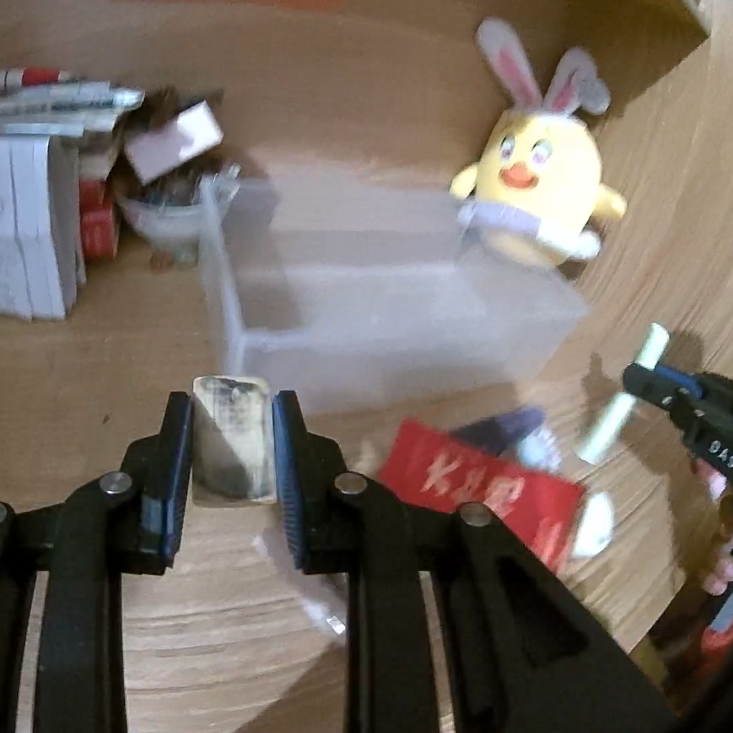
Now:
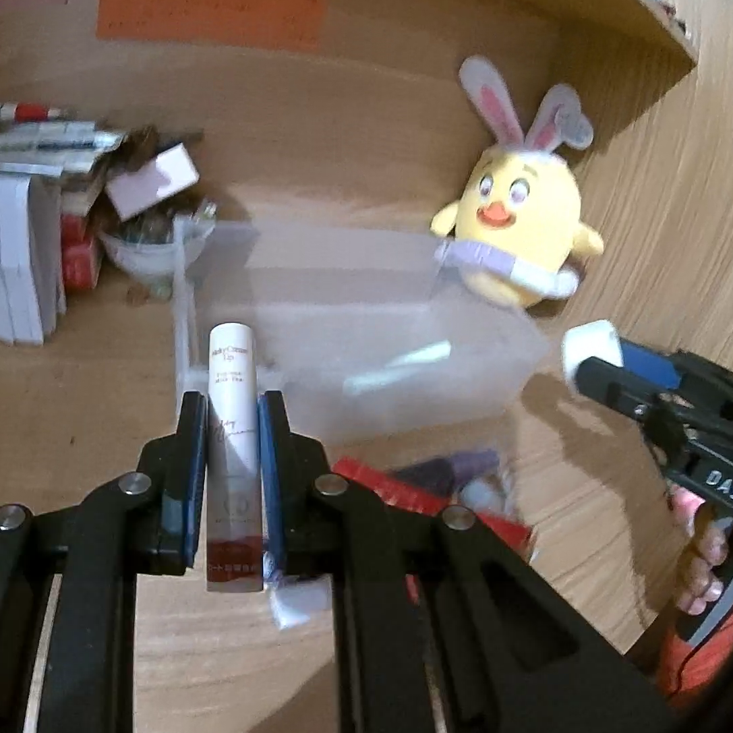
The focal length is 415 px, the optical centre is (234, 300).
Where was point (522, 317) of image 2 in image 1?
[551, 279]
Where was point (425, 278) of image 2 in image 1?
[451, 240]
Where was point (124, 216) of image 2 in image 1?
[144, 179]
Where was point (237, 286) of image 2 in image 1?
[262, 250]
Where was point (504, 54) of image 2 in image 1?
[520, 18]
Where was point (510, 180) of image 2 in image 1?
[532, 142]
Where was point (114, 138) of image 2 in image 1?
[135, 95]
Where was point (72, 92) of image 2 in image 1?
[83, 55]
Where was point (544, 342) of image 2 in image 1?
[575, 305]
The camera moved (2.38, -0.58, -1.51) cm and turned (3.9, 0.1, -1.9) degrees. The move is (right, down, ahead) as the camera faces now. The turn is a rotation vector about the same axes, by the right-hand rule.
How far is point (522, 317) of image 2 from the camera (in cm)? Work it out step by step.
Same point in image 1: (551, 279)
Lens distortion: too large to triangulate
Depth: about 26.4 cm
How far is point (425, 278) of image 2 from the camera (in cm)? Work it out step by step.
Same point in image 1: (451, 240)
Lens distortion: too large to triangulate
Depth: about 38.0 cm
